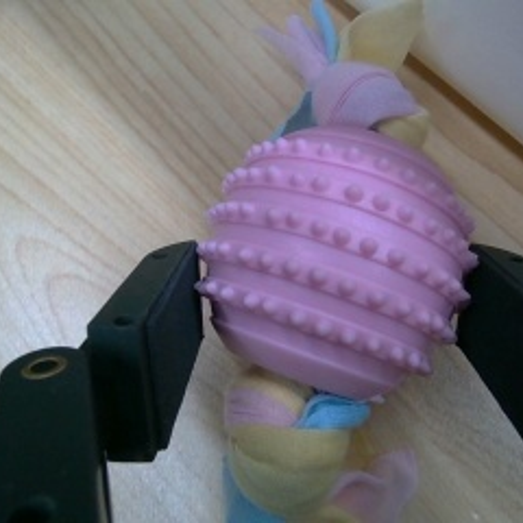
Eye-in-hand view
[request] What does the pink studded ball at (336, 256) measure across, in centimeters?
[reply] About 4.5cm across.
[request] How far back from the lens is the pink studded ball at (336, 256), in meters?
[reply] The pink studded ball at (336, 256) sits about 0.070m away.
